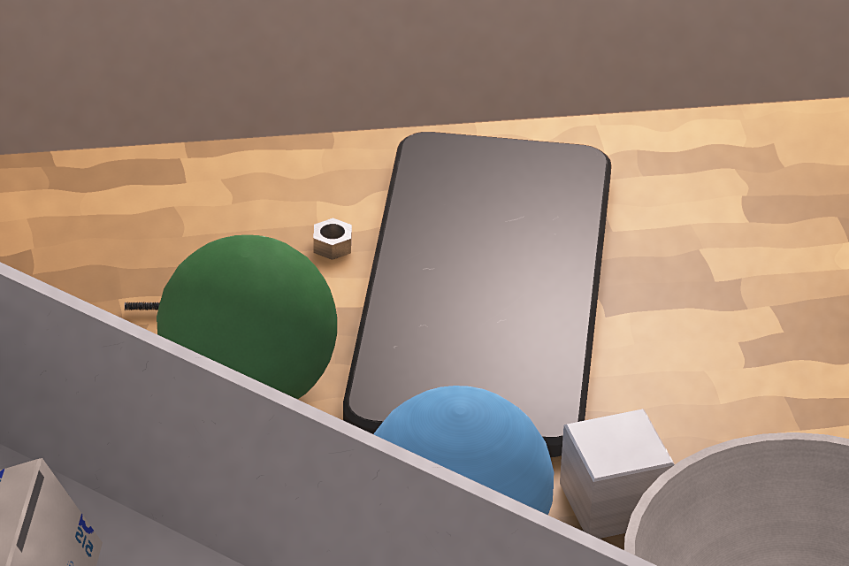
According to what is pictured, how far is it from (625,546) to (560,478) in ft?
0.225

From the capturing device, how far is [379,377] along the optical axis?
0.839 metres

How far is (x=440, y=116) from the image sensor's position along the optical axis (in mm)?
1305

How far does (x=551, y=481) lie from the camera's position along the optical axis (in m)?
0.765

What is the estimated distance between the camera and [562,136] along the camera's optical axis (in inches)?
37.59

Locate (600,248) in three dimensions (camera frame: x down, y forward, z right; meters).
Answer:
(-0.012, 0.894, 0.060)

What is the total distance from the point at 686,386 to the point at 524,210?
9.6 cm

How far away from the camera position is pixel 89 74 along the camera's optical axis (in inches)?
49.60

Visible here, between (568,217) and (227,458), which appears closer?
(227,458)

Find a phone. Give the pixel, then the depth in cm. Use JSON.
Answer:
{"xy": [485, 278], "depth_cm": 87.8}

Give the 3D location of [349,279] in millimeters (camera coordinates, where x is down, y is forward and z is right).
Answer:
(-1, 889, -25)

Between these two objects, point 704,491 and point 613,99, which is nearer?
point 704,491

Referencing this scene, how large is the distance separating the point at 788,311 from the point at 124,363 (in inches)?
9.51

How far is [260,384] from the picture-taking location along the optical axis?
0.735 meters

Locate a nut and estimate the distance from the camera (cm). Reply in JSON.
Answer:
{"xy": [333, 233], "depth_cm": 90.4}

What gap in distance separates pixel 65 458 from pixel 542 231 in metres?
0.192

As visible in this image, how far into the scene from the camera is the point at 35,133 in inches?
50.29

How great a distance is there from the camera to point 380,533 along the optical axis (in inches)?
28.93

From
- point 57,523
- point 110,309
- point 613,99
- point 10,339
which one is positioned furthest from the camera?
point 613,99
